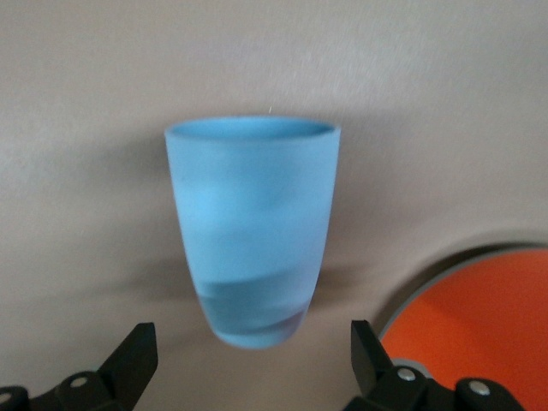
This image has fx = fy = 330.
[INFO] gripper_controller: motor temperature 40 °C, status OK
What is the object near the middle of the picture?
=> A light blue cup
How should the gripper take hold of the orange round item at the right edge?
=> Grip it gently by its rim and keep it level while lifting.
How far off is the point at (480,325) from the point at (146,360)? Use centimetres. Answer in a sentence.
=> distance from the point at (146,360) to the point at (480,325) is roughly 15.6 centimetres
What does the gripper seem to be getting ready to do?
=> It seems to be moving in to pick up the cup, perhaps to place it on or in the orange item.
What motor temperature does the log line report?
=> 40 °C
Depth to the cup at (252,230), please. Use centimetres. Answer in a sentence.
=> The estimated depth of the cup at (252,230) from the camera is 15.2 centimetres.
please estimate depth for the point at (480,325)
Use centimetres. Answer in a sentence.
=> Looking through the camera, the point at (480,325) is about 16.0 centimetres away.
